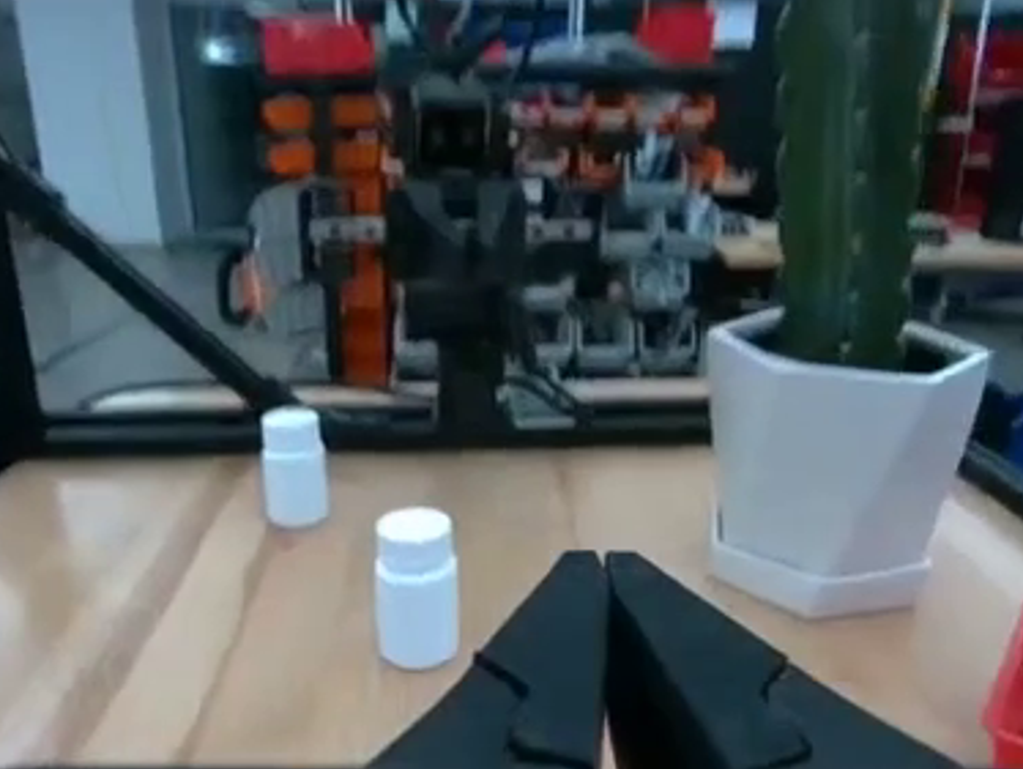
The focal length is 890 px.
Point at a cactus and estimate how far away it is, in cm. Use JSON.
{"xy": [854, 20], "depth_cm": 40.0}
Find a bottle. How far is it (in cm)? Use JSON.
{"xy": [417, 562], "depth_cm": 41.1}
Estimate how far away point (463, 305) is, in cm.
67.1
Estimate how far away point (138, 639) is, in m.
0.449
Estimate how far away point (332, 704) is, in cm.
39.9
